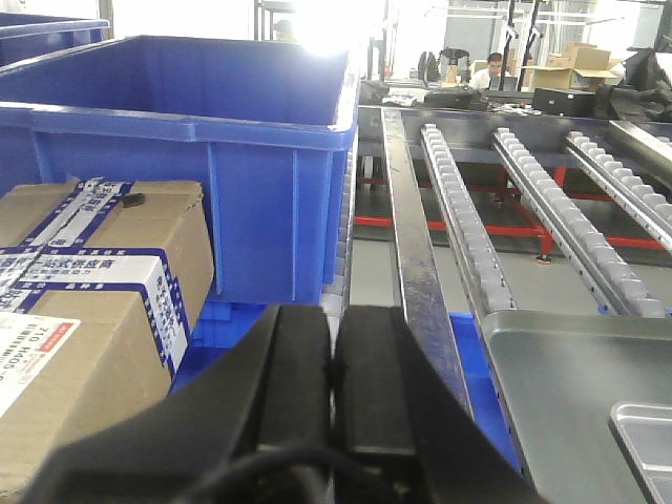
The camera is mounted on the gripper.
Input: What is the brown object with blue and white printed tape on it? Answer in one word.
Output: Box
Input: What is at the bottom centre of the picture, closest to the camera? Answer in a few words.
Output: Black gripper fingers
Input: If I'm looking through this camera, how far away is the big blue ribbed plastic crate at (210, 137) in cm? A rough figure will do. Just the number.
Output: 40
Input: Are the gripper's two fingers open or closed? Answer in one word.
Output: Closed
